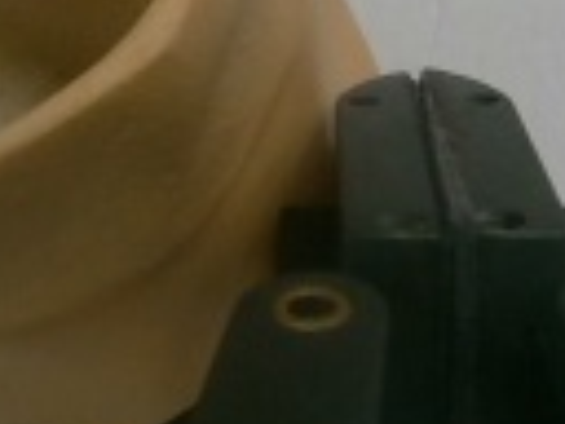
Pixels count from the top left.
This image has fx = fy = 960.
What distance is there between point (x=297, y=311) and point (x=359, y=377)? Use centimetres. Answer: They're about 1.0 centimeters apart.
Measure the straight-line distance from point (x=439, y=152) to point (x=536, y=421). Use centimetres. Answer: Looks like 2.6 centimeters.
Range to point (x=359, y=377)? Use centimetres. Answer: 6.4 centimeters, roughly.
